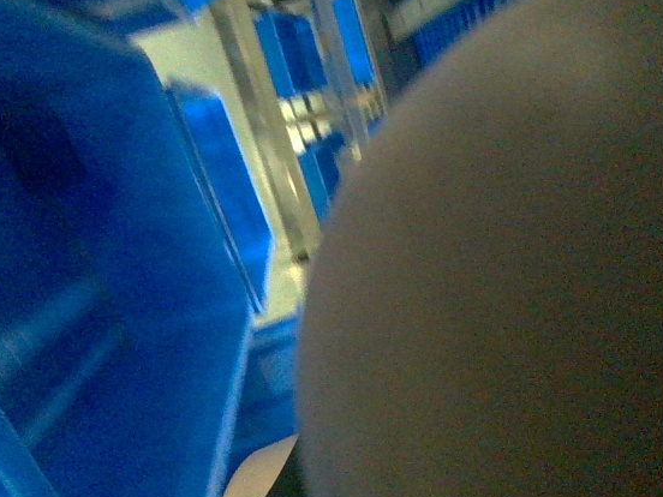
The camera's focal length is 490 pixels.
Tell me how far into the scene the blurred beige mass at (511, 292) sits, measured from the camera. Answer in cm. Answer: 5.5 cm.
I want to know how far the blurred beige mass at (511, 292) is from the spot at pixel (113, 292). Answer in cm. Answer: 58.0 cm.
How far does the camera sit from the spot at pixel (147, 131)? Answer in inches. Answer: 21.1 in.
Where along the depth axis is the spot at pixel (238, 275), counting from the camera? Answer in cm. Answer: 58.4 cm.
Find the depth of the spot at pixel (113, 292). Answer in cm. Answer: 56.4 cm.
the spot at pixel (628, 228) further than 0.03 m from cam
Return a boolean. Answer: True
